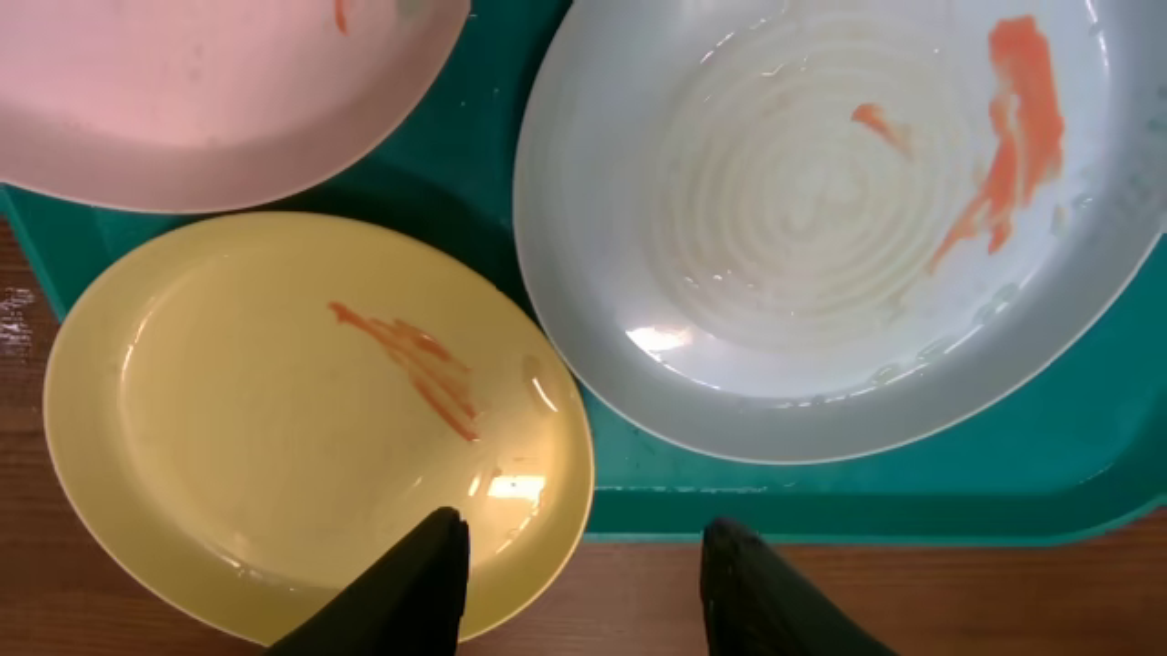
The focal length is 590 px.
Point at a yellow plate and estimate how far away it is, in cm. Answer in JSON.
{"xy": [312, 420], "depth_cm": 22.1}
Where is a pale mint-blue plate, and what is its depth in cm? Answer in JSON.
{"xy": [839, 217], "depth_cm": 18.5}
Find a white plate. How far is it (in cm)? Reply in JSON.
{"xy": [803, 219], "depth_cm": 18.6}
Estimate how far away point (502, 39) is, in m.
0.165
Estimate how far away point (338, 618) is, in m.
0.061
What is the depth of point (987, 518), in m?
0.248
